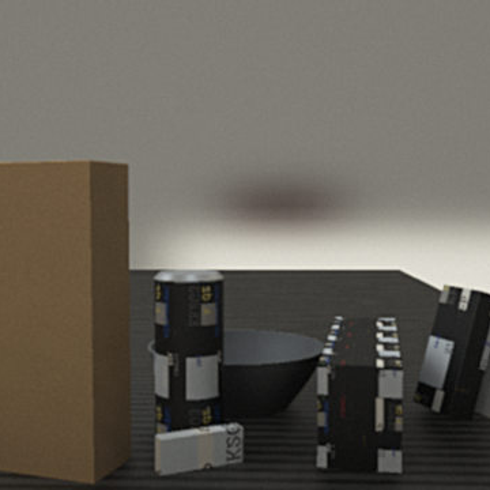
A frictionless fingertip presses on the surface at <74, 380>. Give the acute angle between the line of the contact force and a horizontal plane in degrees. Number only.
0
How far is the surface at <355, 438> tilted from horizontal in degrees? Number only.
90
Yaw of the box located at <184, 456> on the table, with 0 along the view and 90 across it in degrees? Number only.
63
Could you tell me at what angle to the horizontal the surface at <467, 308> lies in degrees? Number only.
74
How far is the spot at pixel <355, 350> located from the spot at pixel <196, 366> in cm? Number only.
12
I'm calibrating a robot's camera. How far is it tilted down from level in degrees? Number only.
3
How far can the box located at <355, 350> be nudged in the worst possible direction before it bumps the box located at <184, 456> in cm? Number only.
5
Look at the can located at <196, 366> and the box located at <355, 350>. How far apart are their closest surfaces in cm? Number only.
7
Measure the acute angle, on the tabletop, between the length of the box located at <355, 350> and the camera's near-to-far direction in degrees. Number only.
10
